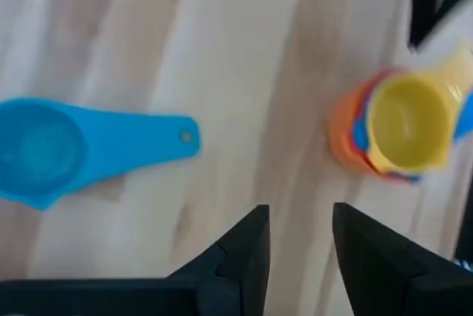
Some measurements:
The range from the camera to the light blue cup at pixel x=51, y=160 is 20.4 cm.
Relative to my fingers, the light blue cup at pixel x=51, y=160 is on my left.
